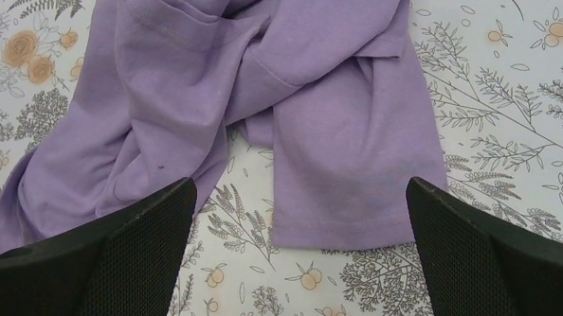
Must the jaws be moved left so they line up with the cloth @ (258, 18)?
yes
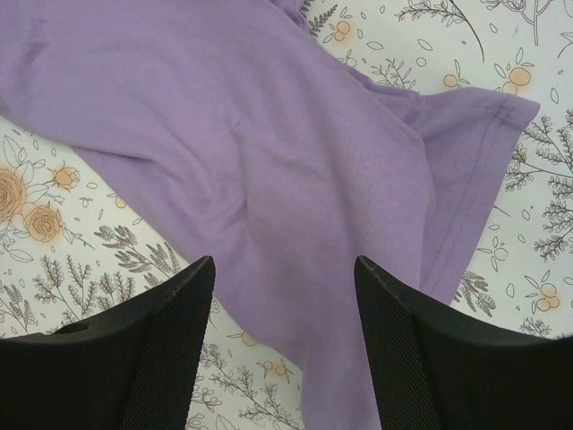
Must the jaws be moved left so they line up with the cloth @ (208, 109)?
yes
